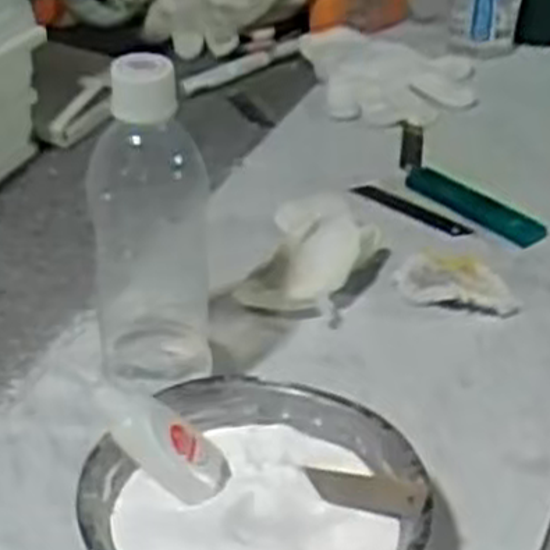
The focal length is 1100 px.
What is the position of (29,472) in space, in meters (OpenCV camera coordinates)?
(-0.136, 0.110, 0.597)

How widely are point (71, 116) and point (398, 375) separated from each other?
434mm

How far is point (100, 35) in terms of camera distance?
1237 millimetres

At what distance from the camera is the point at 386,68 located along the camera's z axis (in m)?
1.05

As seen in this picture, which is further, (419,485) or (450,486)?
(450,486)

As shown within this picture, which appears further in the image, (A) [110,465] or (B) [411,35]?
(B) [411,35]

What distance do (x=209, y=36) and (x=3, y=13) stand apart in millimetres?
348

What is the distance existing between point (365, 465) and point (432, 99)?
539mm

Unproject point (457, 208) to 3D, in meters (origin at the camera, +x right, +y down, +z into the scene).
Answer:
(0.137, -0.049, 0.842)

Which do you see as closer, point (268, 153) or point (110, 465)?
point (110, 465)

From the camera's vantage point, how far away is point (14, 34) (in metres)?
0.87

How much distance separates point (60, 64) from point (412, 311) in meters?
0.41

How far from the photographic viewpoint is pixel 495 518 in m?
0.58

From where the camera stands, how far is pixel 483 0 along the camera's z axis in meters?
1.09

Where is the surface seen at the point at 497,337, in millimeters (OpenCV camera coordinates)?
(143, 41, 715)

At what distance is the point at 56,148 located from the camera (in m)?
0.94

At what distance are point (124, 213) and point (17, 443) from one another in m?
0.15

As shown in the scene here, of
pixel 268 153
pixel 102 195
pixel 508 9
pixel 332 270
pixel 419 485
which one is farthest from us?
pixel 508 9

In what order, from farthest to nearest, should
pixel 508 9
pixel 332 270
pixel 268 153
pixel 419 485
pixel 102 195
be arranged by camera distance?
pixel 508 9 > pixel 268 153 > pixel 332 270 > pixel 102 195 > pixel 419 485

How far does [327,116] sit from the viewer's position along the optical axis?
993 millimetres

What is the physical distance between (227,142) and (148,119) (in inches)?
16.02

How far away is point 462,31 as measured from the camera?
1.11 meters

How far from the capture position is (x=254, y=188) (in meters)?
0.88
